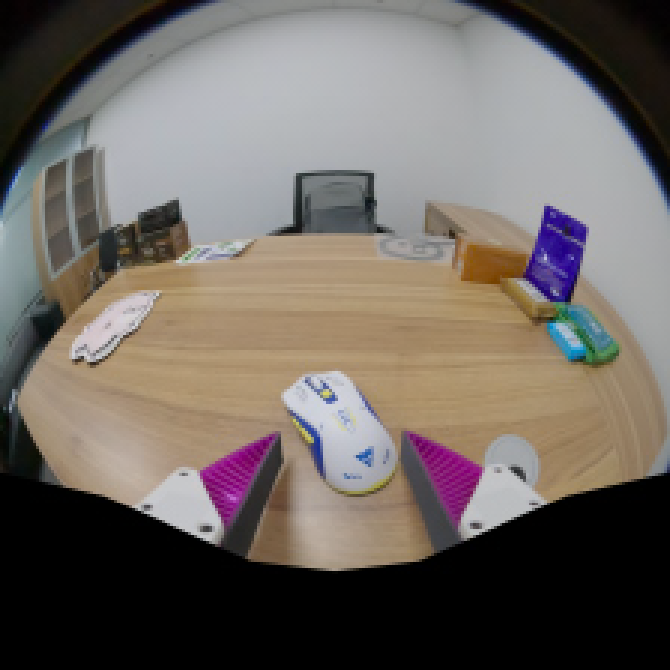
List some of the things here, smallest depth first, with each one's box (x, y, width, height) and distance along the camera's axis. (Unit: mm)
1. white computer mouse: [281, 371, 117, 123], 176 mm
2. brown cardboard box: [452, 233, 77, 51], 421 mm
3. brown cardboard box: [138, 221, 53, 42], 589 mm
4. black office chair: [269, 170, 123, 66], 1136 mm

